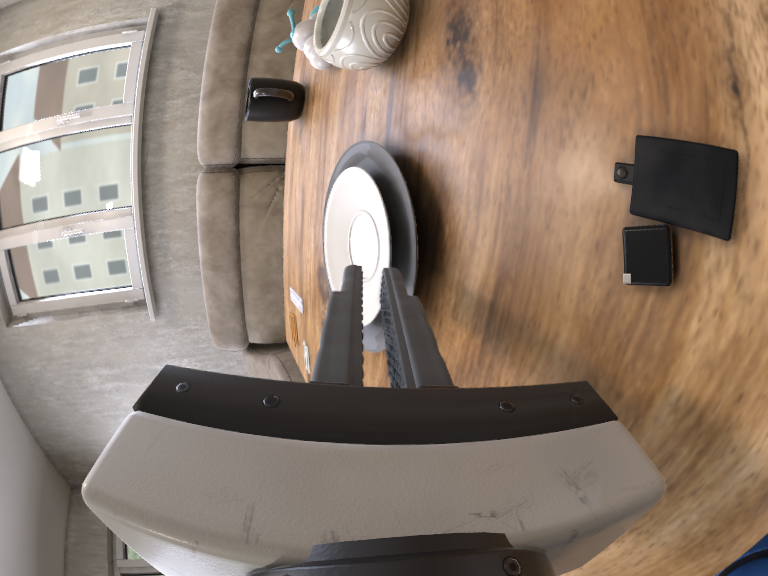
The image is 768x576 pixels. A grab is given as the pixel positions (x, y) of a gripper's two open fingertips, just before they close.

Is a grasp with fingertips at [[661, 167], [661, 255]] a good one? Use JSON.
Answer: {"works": false, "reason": "too_narrow"}

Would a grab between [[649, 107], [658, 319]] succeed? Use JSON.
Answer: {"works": true}

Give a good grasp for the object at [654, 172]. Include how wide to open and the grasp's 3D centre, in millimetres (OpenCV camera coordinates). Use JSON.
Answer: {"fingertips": [[623, 307], [709, 115]], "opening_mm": 90, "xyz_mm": [112, -28, 84]}

